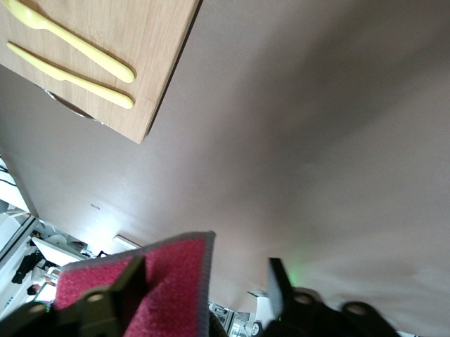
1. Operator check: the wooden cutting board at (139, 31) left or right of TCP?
Left, that's it.
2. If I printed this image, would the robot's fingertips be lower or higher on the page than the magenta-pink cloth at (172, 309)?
In the image, the robot's fingertips appear higher than the magenta-pink cloth at (172, 309).
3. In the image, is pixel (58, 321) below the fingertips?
Yes.
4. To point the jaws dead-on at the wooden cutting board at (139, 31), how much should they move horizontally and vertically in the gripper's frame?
Shift 7.4 cm left and 18.2 cm up.
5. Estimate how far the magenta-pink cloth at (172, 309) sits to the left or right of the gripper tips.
Should be 1.8 cm left.
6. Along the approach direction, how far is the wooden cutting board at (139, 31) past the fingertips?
Looks like 12.4 cm.
